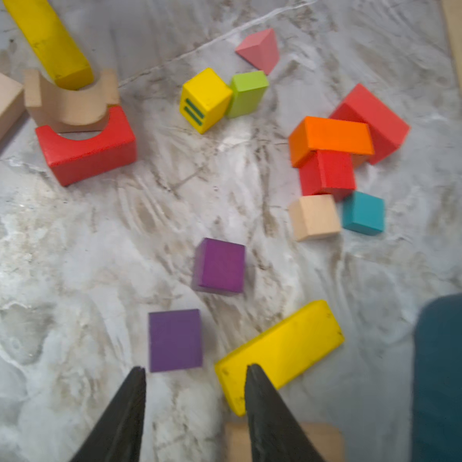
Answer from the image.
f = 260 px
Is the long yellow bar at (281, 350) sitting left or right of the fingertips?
Right
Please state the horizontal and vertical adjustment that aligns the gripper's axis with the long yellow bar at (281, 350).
2.1 inches right; 2.1 inches down
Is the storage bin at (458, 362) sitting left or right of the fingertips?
Right
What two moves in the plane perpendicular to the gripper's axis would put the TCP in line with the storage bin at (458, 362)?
6.6 inches right; 2.3 inches down
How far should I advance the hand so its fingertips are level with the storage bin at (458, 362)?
~2.1 inches
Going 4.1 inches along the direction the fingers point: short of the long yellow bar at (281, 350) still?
No
